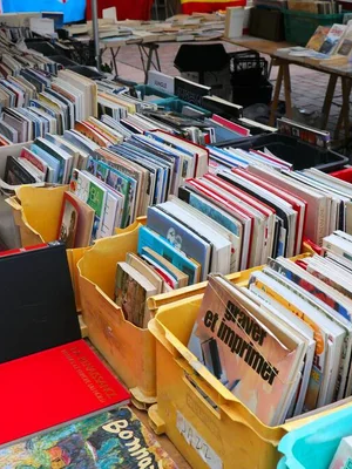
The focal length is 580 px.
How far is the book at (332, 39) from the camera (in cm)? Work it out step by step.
Edge pixels: (340, 24), (325, 54)
Actual size ≈ 30.2 cm
Apparent size = √((340 - 325)² + (54 - 24)²) = 34 px
Distance from the camera = focal length · actual size / apparent size = 580 · 30.2 / 34 = 515.2 cm
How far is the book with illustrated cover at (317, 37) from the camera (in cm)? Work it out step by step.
Edge pixels: (324, 25), (311, 49)
Actual size ≈ 24.6 cm
Apparent size = √((324 - 311)² + (49 - 25)²) = 27 px
Distance from the camera = focal length · actual size / apparent size = 580 · 24.6 / 27 = 528.4 cm
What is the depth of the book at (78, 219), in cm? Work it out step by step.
Edge pixels: (74, 194), (68, 248)
Actual size ≈ 17.0 cm
Apparent size = √((74 - 68)² + (248 - 194)²) = 54 px
Distance from the camera = focal length · actual size / apparent size = 580 · 17.0 / 54 = 182.6 cm
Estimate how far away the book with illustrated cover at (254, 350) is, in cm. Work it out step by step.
Edge pixels: (210, 275), (279, 423)
Actual size ≈ 31.4 cm
Apparent size = √((279 - 210)² + (423 - 275)²) = 163 px
Distance from the camera = focal length · actual size / apparent size = 580 · 31.4 / 163 = 111.7 cm
